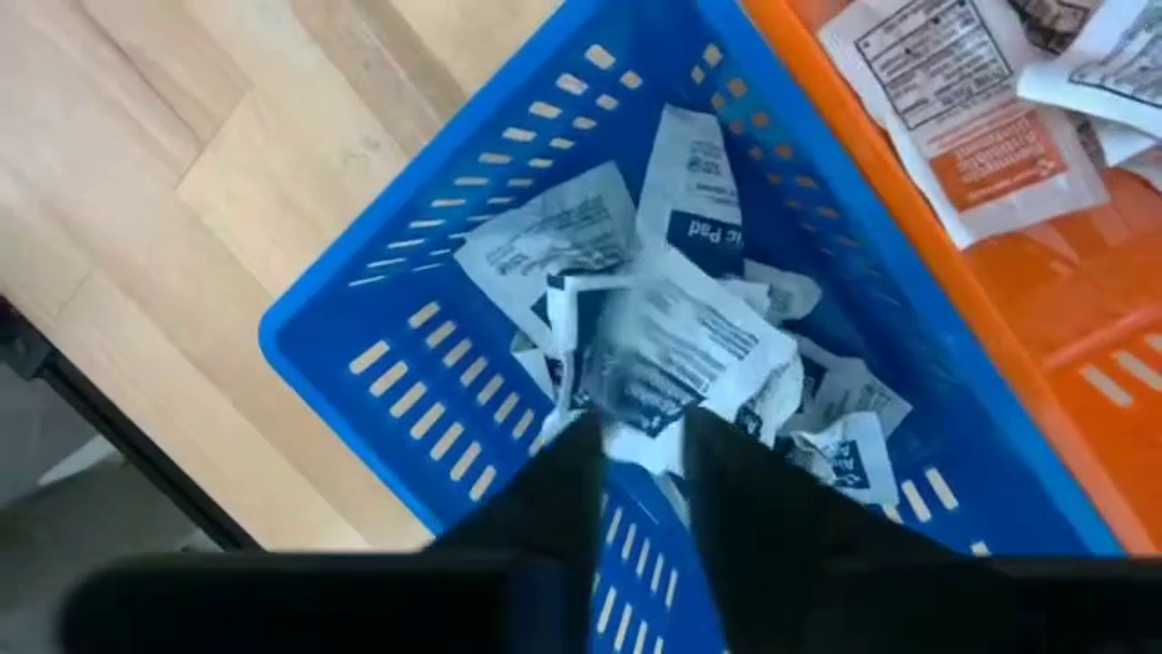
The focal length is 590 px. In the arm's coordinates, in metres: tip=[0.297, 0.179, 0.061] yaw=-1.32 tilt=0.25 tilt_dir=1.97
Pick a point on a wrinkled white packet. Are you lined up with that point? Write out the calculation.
Wrinkled white packet: at (681, 346)
Where the gripper would land: (659, 371)
Gap right in the image ~ 0.004 m
Gap up in the image ~ 0.005 m
Image right, in the arm's axes = (cos(yaw), sin(yaw)) = (cos(-1.32), sin(-1.32)) = (0.248, -0.969)
Image up, in the arm's axes = (-sin(yaw), cos(yaw)) = (0.969, 0.248)
Move = gap right * image right + gap up * image up = 0.004 * (0.248, -0.969) + 0.005 * (0.969, 0.248) = (0.006, -0.003) m
Goal = tip + move = (0.297, 0.179) + (0.006, -0.003) = (0.303, 0.176) m
Length of the move = sqrt(0.006**2 + (-0.003)**2) = 0.007 m
Lined up (within 0.02 m)? 0.007 < 0.02, so yes
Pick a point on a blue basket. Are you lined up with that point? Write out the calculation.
Blue basket: at (436, 327)
Where the gripper would land: (659, 371)
Gap right in the image ~ -0.065 m
Gap up in the image ~ -0.003 m
Image right, in the arm's axes = (cos(yaw), sin(yaw)) = (cos(-1.32), sin(-1.32)) = (0.248, -0.969)
Image up, in the arm's axes = (-sin(yaw), cos(yaw)) = (0.969, 0.248)
Move = gap right * image right + gap up * image up = -0.065 * (0.248, -0.969) + (-0.003) * (0.969, 0.248) = (-0.019, 0.062) m
Goal = tip + move = (0.297, 0.179) + (-0.019, 0.062) = (0.278, 0.241) m
Length of the move = sqrt((-0.019)**2 + 0.062**2) = 0.065 m
Lined up (within 0.02 m)? 0.065 >= 0.02, so no
